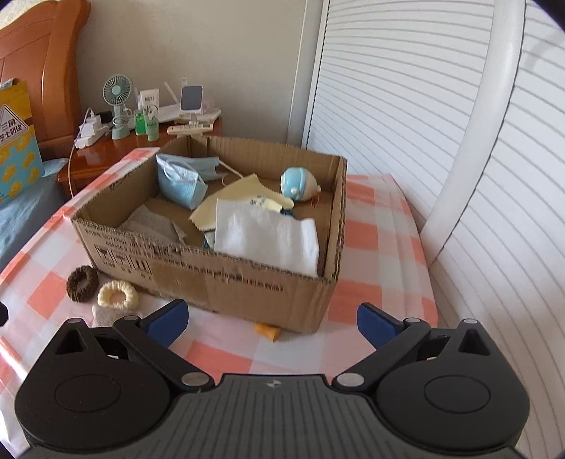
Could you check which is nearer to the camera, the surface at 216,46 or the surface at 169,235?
the surface at 169,235
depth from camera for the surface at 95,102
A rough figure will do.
about 29 inches
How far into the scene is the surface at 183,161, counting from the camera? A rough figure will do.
about 12 inches
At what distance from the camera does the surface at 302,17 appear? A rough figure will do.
about 27 inches
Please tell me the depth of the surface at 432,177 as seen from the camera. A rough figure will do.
about 15 inches
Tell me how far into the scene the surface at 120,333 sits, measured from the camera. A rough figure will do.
about 3 inches
